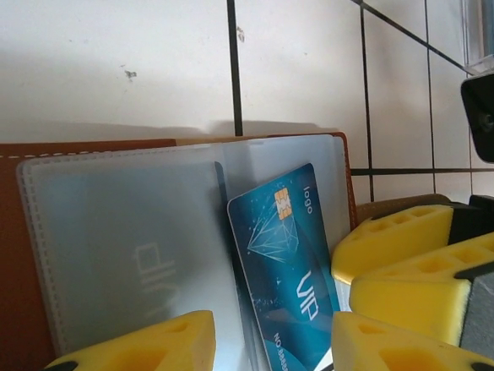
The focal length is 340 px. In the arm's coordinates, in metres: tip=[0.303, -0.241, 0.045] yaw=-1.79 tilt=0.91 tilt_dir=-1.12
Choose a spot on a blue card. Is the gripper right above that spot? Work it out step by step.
Blue card: at (283, 270)
Going straight down, the gripper lands at: (220, 310)
Gap right in the picture ≈ 0.026 m
Gap up in the picture ≈ 0.011 m
Picture right, in the arm's axes = (cos(yaw), sin(yaw)) = (cos(-1.79), sin(-1.79)) = (-0.217, -0.976)
Picture up, in the arm's axes = (-sin(yaw), cos(yaw)) = (0.976, -0.217)
Move = gap right × picture right + gap up × picture up = 0.026 × (-0.217, -0.976) + 0.011 × (0.976, -0.217) = (0.005, -0.028) m
Target = tip + move = (0.303, -0.241) + (0.005, -0.028) = (0.308, -0.269) m
Length of the move = √(0.005² + (-0.028)²) = 0.028 m
Lined up (within 0.02 m)? 0.028 ≥ 0.02, so no
